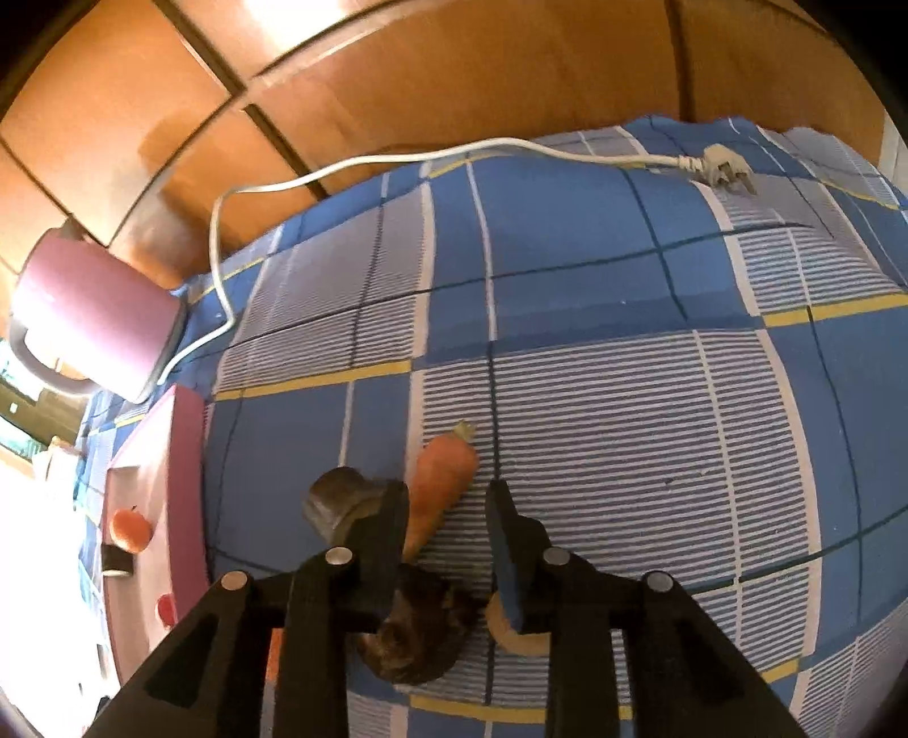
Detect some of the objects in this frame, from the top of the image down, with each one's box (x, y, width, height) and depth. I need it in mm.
1. orange carrot: [402, 421, 76, 142], 128 mm
2. dark brown mushroom: [356, 564, 124, 121], 96 mm
3. beige round object: [485, 592, 65, 64], 91 mm

